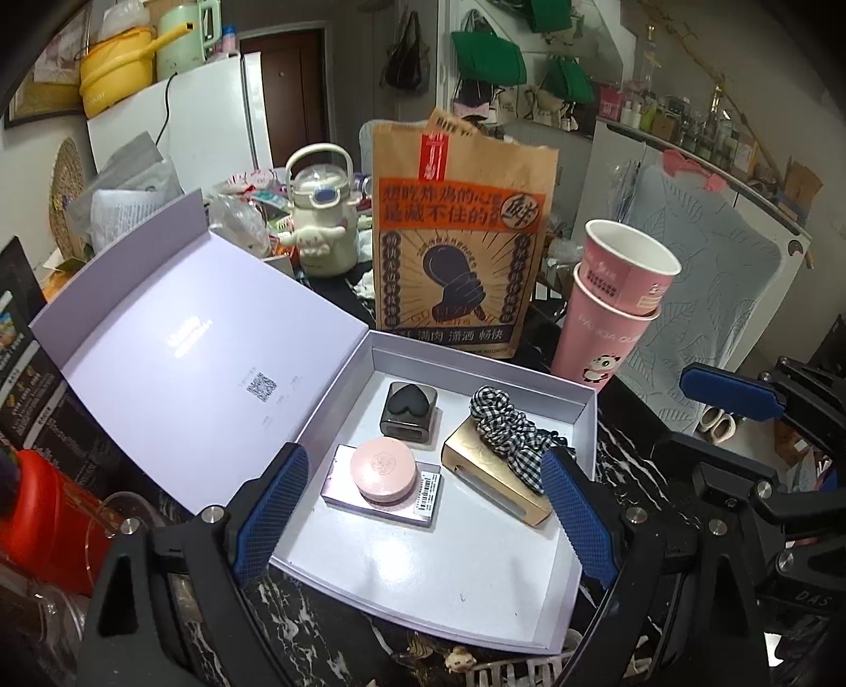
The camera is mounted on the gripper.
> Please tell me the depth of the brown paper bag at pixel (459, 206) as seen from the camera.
234mm
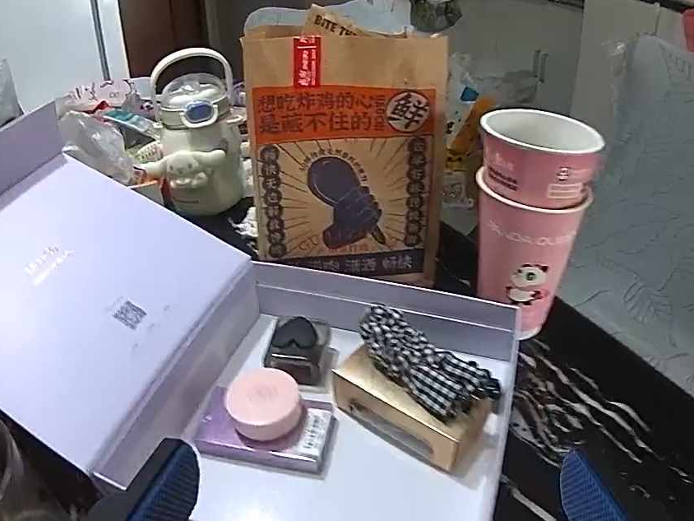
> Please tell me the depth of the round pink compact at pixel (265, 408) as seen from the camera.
313mm
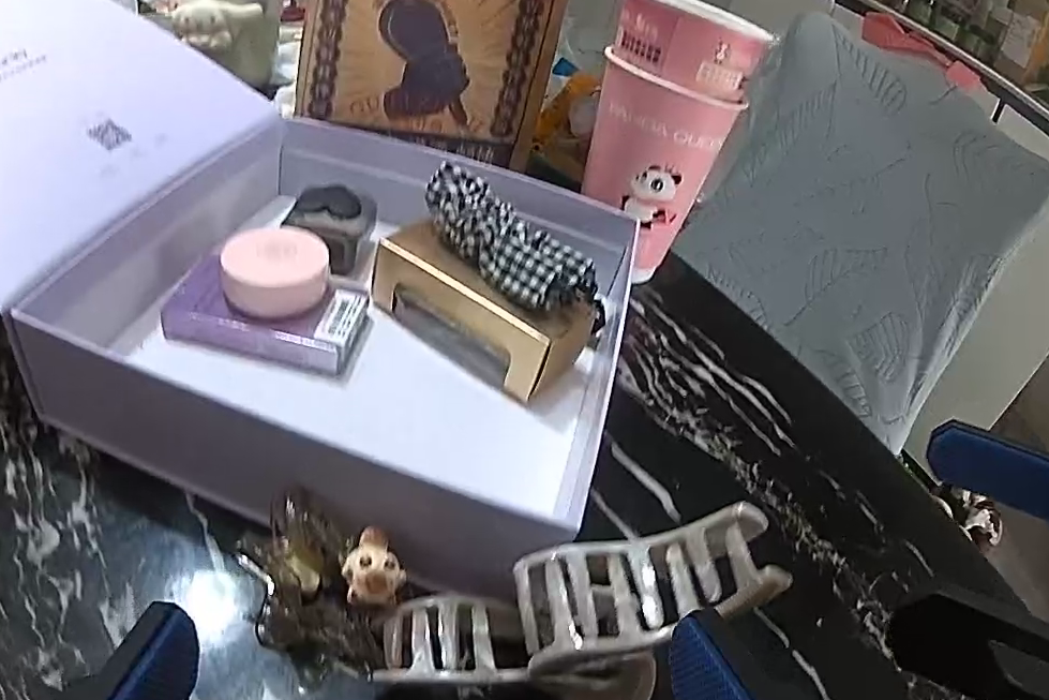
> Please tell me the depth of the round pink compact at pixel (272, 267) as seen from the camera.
279mm
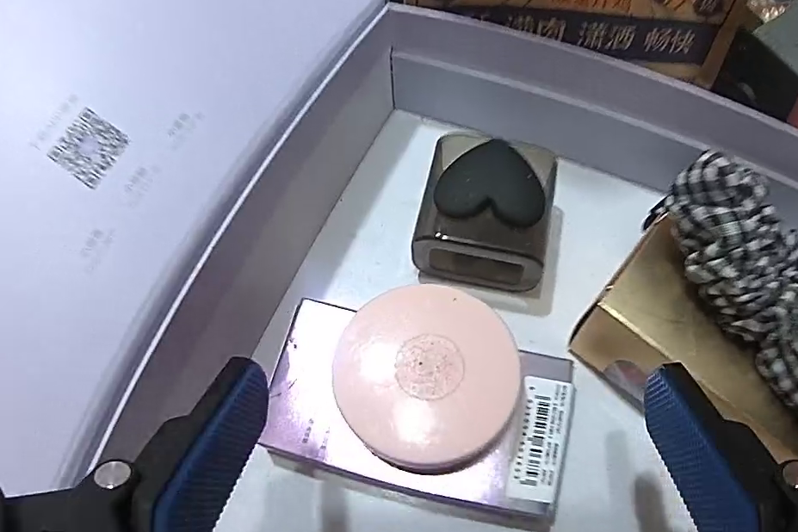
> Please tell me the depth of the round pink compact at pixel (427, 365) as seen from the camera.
132mm
